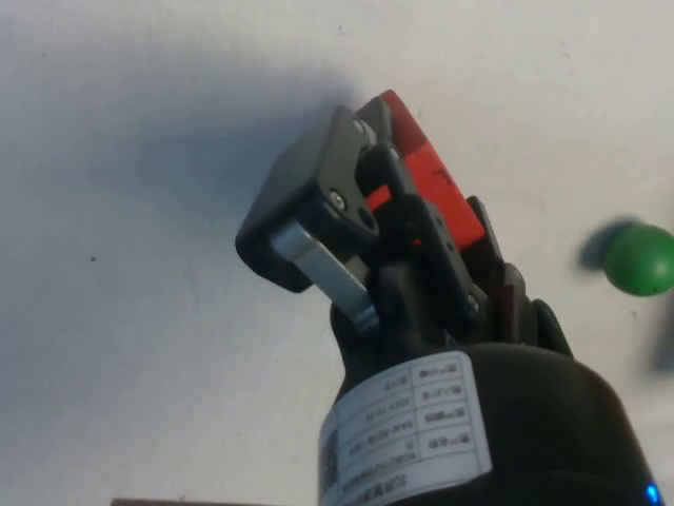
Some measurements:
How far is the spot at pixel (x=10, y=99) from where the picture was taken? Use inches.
9.8 inches.
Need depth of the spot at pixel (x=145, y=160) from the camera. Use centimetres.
28.1 centimetres.
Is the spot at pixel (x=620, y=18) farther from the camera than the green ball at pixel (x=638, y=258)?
No.
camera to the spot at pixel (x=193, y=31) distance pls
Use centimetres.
25.1 centimetres.
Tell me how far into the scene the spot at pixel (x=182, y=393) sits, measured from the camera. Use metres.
0.385 metres.
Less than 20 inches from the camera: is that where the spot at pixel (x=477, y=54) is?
Yes.
